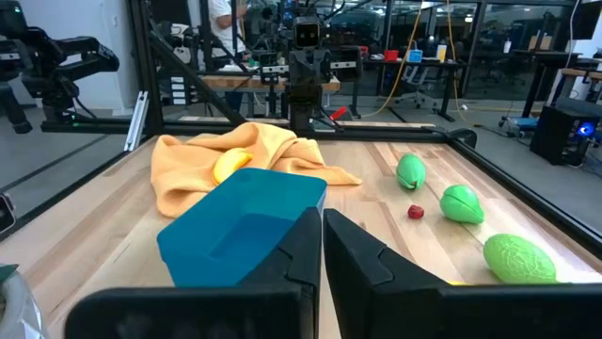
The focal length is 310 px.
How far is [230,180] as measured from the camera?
39.2cm

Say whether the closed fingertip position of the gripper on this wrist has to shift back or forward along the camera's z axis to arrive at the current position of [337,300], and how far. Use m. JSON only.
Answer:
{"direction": "back", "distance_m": 0.025}

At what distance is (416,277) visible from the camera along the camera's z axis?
6.0 centimetres

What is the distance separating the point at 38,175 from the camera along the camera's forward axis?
236.5 cm

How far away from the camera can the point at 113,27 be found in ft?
10.655

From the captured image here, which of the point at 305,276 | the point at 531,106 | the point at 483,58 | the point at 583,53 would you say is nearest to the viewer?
the point at 305,276

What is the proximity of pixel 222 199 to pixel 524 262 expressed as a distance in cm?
32.8

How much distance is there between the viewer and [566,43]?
320.2cm

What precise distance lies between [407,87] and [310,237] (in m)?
4.630

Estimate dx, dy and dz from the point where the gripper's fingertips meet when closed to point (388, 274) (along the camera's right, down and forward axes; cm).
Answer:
(0.7, 0.3, -4.7)

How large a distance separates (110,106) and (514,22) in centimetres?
504.0

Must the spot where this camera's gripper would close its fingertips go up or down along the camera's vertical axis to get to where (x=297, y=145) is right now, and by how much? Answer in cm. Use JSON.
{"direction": "up", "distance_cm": 5.7}

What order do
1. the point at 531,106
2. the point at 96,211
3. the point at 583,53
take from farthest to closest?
the point at 531,106
the point at 583,53
the point at 96,211

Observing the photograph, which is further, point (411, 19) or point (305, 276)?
point (411, 19)

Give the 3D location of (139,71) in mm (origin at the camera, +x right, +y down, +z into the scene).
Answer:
(-363, -218, 690)

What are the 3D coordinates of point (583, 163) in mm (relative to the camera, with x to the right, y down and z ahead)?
(2671, -37, 2854)

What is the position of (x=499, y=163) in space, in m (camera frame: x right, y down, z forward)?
(1.849, -0.037, 2.823)

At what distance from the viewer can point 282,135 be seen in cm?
56.3

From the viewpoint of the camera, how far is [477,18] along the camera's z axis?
12.610 feet

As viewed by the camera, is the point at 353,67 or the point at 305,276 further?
the point at 353,67

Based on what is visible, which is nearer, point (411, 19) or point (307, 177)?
point (307, 177)

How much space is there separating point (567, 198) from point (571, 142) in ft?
2.687

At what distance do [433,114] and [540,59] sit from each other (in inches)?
48.63

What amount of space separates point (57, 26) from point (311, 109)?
3.679 metres

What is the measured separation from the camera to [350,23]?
153.28 inches

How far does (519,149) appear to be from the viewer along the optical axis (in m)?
3.190

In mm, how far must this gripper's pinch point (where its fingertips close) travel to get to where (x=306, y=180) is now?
291
